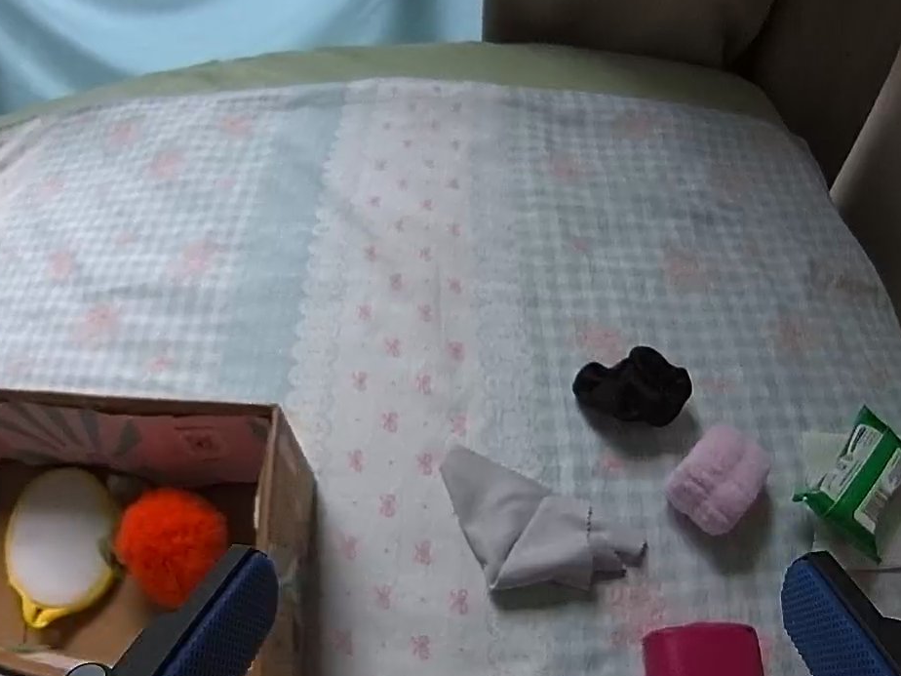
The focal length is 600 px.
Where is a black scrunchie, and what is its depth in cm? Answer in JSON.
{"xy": [632, 388], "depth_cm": 39.1}
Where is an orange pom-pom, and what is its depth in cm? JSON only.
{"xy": [173, 532], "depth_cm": 29.1}
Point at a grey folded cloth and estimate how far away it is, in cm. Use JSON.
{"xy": [537, 526], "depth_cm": 37.3}
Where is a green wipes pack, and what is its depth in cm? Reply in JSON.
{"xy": [862, 470], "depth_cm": 36.5}
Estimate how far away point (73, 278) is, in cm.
44.5
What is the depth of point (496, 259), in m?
0.49
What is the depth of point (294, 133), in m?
0.56
